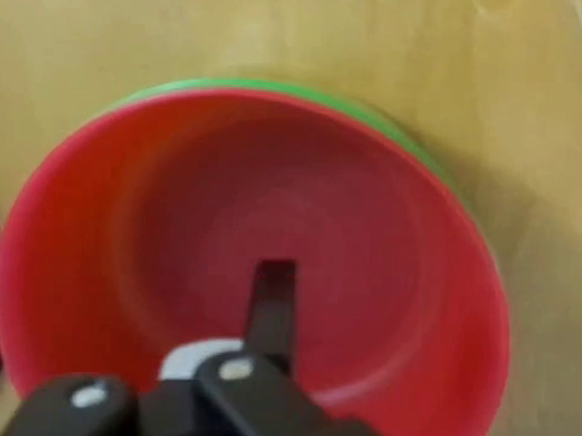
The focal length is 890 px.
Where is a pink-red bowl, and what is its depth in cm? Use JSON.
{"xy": [306, 209], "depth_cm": 23.8}
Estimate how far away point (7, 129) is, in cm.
25.0
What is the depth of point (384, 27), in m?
0.23
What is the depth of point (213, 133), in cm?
23.2
